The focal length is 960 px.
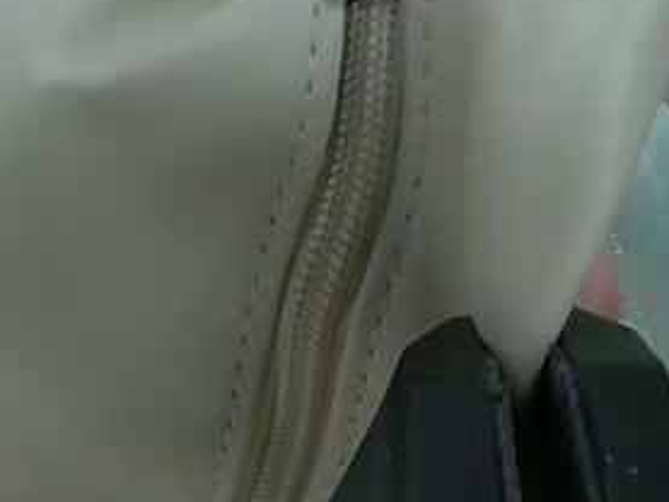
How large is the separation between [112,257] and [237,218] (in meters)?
0.02

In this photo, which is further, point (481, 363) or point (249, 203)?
point (249, 203)

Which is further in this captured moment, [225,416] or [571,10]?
[225,416]

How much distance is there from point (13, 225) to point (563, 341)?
72mm

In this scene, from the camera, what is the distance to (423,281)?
0.10 m

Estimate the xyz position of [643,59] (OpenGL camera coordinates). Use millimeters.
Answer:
(30, 19, -91)

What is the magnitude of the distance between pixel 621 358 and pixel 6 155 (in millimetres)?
80

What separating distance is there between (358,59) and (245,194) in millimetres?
20

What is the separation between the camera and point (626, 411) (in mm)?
70

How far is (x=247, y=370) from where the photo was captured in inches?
4.56

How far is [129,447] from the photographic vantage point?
0.12 m

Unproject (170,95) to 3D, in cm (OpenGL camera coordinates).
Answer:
(-1.8, 1.8, -11.1)

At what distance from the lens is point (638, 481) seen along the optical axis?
65 mm

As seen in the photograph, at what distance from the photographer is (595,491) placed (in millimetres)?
65

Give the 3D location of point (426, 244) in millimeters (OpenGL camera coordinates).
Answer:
(10, 1, -103)

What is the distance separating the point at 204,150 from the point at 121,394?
3.4 centimetres

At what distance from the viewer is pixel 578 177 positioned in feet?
0.28

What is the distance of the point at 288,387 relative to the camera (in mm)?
114

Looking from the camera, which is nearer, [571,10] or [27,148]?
[571,10]

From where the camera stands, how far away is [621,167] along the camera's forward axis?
0.09 meters

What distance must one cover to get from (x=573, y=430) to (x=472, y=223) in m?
0.03
